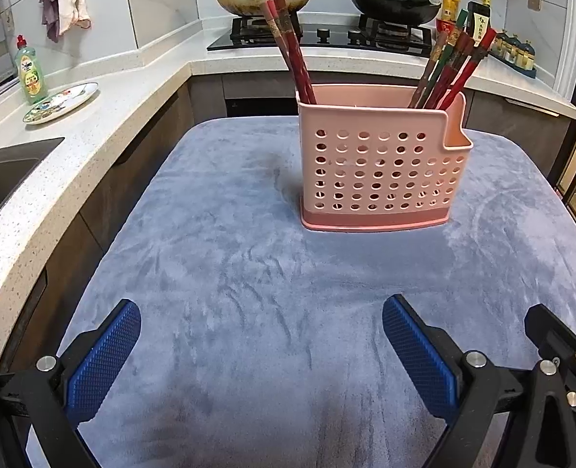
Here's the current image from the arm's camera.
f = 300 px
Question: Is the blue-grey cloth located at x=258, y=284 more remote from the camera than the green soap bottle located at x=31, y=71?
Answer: no

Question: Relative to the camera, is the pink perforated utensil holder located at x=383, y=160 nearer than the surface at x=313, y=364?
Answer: no

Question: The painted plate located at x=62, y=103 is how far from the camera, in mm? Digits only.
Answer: 489

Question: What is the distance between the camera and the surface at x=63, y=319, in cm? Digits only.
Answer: 30.4

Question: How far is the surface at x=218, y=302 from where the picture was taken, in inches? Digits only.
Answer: 10.8

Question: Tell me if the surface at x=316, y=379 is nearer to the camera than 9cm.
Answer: no

